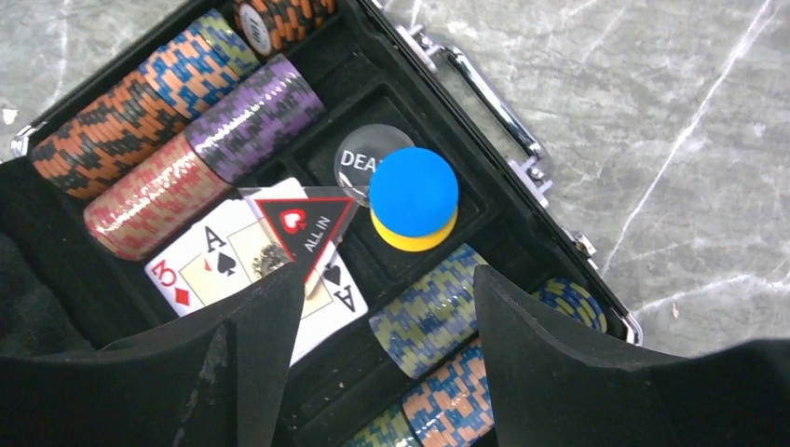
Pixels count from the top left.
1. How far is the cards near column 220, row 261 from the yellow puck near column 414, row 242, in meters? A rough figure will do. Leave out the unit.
0.11
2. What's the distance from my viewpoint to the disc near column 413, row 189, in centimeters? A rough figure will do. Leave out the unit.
22
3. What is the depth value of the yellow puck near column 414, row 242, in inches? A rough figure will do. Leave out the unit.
9
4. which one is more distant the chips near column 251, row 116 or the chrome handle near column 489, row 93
chrome handle
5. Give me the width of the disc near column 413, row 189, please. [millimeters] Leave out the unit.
49
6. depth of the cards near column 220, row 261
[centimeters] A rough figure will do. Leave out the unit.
22
